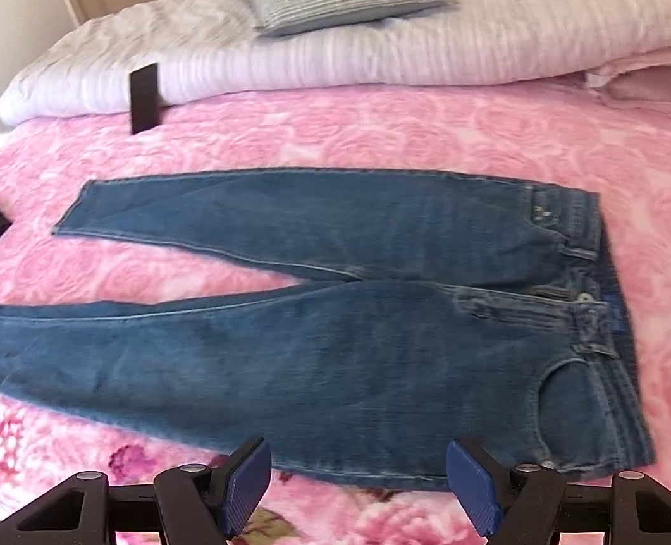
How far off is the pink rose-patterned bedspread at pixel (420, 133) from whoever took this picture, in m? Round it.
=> about 0.75 m
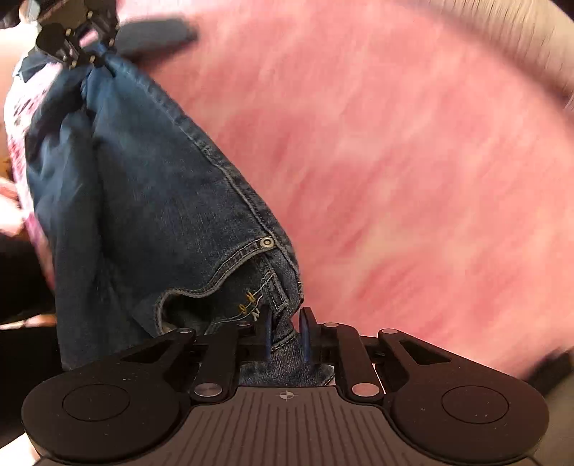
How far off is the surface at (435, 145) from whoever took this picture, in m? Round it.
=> about 0.20 m
